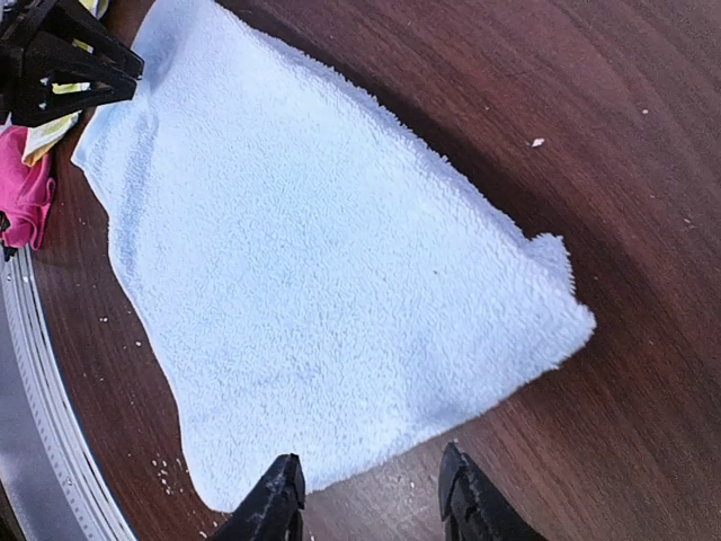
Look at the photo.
**Where's the towel near [339, 303] relative to you, gripper frame, all three ways, in mm? No need to be exact. Reply in plain English.**
The end effector reaches the towel near [339, 303] with its fingertips after moving 13 mm to the left, 11 mm up and 75 mm forward.

